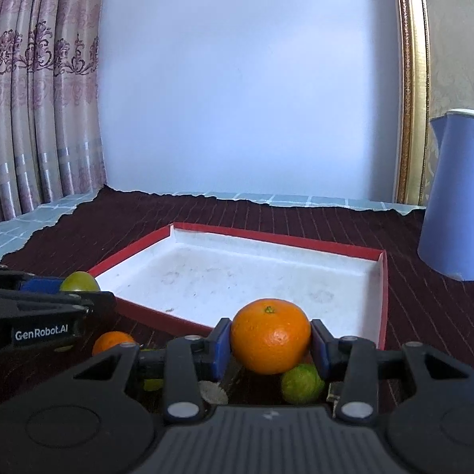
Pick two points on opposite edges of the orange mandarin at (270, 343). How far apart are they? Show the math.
Physical span ≈ 3.4 cm
Opposite edges: (270, 298), (270, 374)
Span in pixels = 374 − 298 = 76 px
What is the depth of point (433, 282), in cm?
34.0
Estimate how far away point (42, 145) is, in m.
0.83
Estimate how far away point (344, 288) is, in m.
0.34
